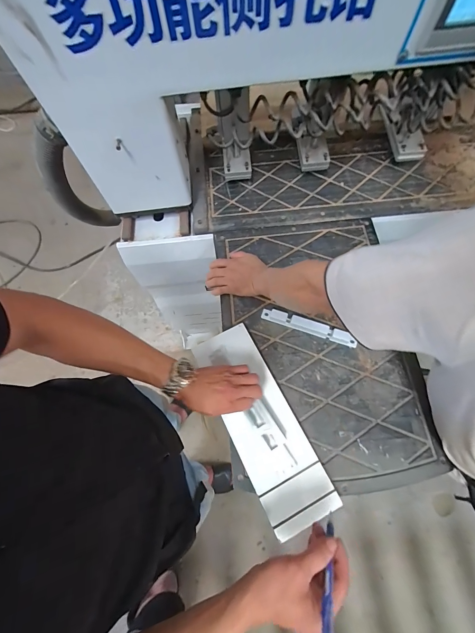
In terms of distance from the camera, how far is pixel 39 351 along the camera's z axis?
14.76 inches

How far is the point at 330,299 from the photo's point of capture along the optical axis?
1.135 feet

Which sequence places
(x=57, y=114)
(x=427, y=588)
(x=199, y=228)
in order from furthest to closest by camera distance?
(x=427, y=588) → (x=199, y=228) → (x=57, y=114)

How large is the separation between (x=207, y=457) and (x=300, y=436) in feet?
2.75

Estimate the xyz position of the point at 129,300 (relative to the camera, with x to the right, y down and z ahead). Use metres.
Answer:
(-0.622, -0.093, 1.592)

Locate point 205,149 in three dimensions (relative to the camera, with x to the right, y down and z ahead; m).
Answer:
(-0.094, -0.493, 0.810)

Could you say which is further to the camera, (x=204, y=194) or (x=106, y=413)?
(x=204, y=194)

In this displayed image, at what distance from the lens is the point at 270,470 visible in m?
0.49

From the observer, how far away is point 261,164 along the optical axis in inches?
31.10

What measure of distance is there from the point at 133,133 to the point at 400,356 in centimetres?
68.2

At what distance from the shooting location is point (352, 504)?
1169 millimetres

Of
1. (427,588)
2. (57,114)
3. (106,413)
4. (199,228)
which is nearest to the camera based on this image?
(106,413)

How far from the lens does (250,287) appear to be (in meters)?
0.62

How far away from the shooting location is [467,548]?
1045 millimetres

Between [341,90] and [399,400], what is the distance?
632mm

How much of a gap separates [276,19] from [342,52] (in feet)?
0.38

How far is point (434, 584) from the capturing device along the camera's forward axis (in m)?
1.04

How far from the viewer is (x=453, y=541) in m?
1.07

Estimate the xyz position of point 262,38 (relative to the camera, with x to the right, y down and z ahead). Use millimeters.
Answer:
(36, -403, 398)

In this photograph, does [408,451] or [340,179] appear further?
[340,179]

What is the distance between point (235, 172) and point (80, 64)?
39.0 cm

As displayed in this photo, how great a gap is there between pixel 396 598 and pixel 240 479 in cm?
111.7
